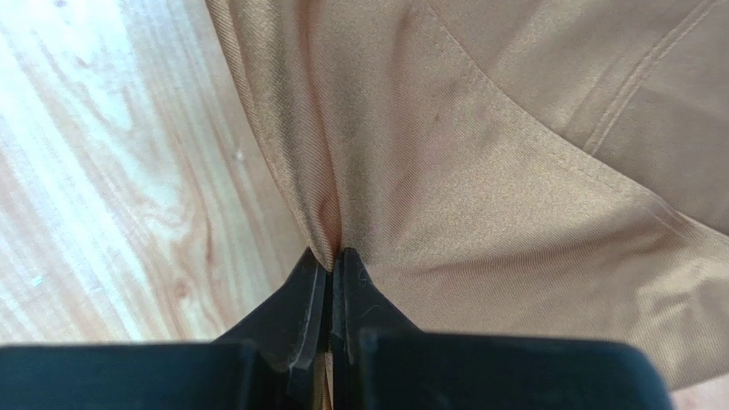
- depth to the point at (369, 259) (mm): 157
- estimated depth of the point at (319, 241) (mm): 139
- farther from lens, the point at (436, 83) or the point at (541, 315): point at (541, 315)
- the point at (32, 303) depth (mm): 135
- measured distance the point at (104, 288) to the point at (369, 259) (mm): 83
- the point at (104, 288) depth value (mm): 140
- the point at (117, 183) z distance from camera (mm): 132
